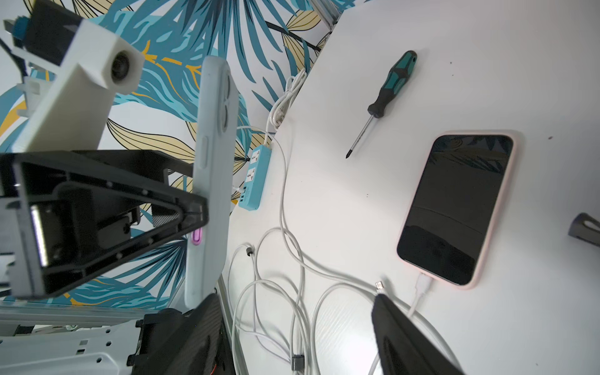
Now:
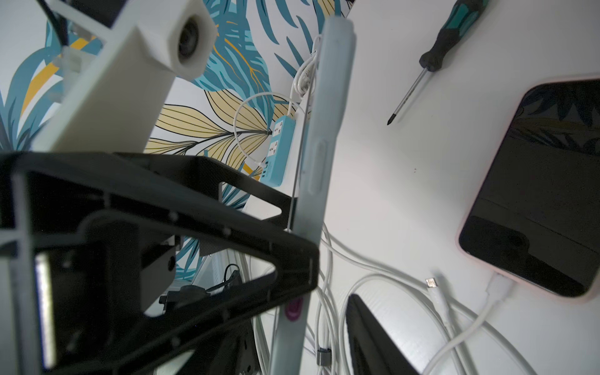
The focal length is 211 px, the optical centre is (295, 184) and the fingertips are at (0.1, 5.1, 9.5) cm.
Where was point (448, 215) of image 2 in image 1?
[390, 229]
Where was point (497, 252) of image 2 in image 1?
[421, 254]
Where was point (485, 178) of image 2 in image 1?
[414, 197]
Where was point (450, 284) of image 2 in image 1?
[393, 285]
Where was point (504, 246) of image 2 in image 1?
[425, 249]
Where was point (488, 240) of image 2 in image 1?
[414, 245]
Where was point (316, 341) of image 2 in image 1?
[291, 349]
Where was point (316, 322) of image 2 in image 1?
[291, 333]
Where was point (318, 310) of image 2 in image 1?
[292, 320]
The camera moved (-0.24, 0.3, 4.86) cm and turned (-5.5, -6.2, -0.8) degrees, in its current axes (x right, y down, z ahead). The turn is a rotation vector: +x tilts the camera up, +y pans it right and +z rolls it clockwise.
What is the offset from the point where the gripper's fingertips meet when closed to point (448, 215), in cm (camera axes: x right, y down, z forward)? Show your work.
In image 1: (390, 229)
Lens distortion: small
With the camera's turn undone = (390, 229) rotated by (5.5, 6.2, 0.8) degrees = (417, 212)
Shift in x = 417 − 448 = -31 px
Pixels from centre = 417 − 295 = 122 px
Depth = (focal length × move right − pixels from centre × move ahead) / shift = (211 × (-0.24) − 122 × 4.86) / (-31) = (-50.64 − 592.92) / (-31) = -643.56 / (-31) = 20.8 cm
Right of the camera ≈ 15.1 cm
Down from the camera ≈ 2.9 cm
Offset = (right, down, depth) − fingertips = (15.1, 2.9, 20.8) − (0.1, 5.1, 9.5) = (15.0, -2.2, 11.3) cm
Would closing now pinch that exact spot? no
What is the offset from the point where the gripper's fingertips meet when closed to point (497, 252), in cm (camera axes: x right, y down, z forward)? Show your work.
In image 1: (421, 254)
Lens distortion: small
With the camera's turn undone = (421, 254) rotated by (5.5, 6.2, 0.8) degrees = (449, 238)
Shift in x = 449 − 497 = -48 px
Pixels from centre = 449 − 295 = 154 px
Depth = (focal length × move right − pixels from centre × move ahead) / shift = (211 × (-0.24) − 154 × 4.86) / (-48) = (-50.64 − 748.44) / (-48) = -799.08 / (-48) = 16.6 cm
Right of the camera ≈ 16.0 cm
Down from the camera ≈ 5.0 cm
Offset = (right, down, depth) − fingertips = (16.0, 5.0, 16.6) − (0.1, 5.1, 9.5) = (15.9, -0.1, 7.1) cm
Would closing now pinch that exact spot? no
